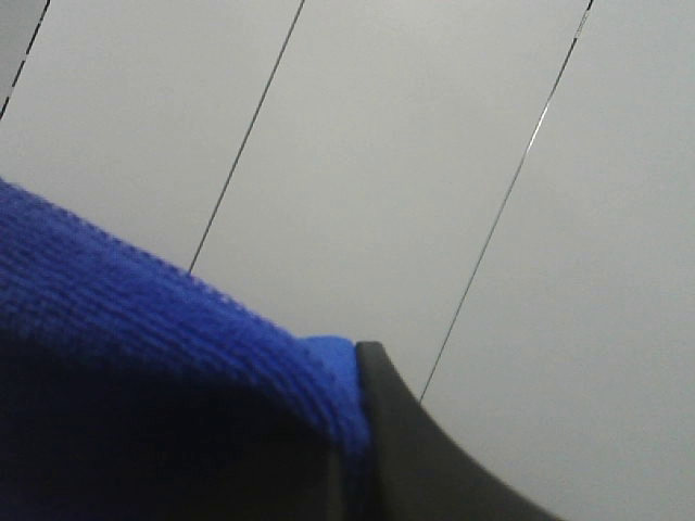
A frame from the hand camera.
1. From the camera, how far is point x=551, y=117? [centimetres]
~76.6 cm
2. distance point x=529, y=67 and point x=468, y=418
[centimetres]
~50.6 cm
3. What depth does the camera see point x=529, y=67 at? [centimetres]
~76.9 cm
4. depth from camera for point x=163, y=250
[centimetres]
~84.3 cm
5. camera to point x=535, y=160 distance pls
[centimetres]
~77.0 cm
